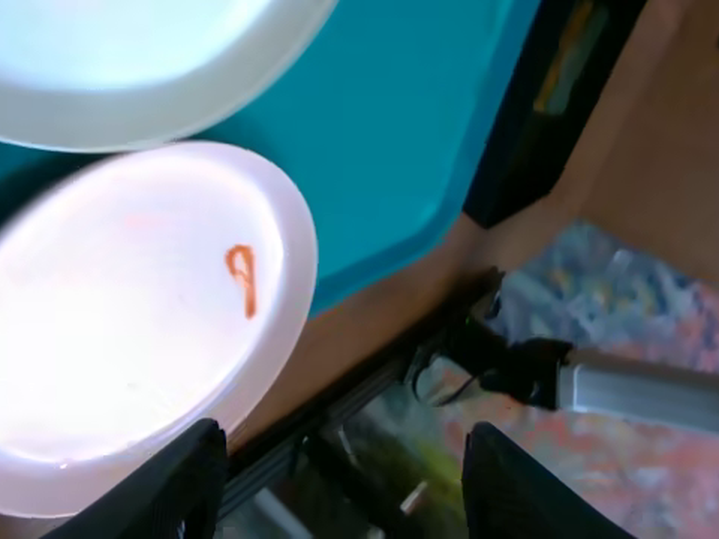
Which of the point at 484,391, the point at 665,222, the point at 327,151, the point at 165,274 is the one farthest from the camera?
the point at 665,222

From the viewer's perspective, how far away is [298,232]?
0.260m

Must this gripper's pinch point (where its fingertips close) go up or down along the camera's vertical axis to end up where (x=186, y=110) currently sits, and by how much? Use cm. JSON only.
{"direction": "up", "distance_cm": 9.3}

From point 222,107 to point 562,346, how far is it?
47.4cm

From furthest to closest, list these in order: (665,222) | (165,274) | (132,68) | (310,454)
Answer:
1. (665,222)
2. (310,454)
3. (165,274)
4. (132,68)

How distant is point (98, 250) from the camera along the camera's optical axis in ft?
0.622

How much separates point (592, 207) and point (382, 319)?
73.3 cm

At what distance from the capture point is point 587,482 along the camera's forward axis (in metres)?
1.554

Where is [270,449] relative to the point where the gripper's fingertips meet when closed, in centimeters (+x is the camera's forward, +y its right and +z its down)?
(31.0, -7.1, 11.8)

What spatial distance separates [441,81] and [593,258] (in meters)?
0.942

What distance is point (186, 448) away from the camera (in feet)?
0.253

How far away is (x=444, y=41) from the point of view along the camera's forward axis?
305 millimetres

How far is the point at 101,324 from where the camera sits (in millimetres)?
207

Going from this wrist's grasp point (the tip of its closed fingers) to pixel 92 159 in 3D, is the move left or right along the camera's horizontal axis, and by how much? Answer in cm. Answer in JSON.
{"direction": "left", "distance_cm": 9.5}

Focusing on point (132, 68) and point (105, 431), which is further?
point (105, 431)

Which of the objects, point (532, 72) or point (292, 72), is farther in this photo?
point (532, 72)

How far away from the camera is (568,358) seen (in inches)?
20.44

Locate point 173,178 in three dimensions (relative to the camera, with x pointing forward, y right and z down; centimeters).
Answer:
(19.7, -7.6, -3.7)

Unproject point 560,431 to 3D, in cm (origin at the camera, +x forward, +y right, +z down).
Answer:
(154.1, 63.3, 51.2)

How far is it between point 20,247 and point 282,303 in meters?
0.139

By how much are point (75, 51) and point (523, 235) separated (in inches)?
25.53

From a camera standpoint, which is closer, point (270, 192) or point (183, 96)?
point (183, 96)

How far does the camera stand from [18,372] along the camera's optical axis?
18.8 centimetres

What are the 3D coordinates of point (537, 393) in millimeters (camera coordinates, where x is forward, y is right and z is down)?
(531, 192, 134)

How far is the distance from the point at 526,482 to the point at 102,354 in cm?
20.2

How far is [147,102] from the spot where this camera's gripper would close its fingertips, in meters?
0.140

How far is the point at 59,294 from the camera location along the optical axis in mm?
186
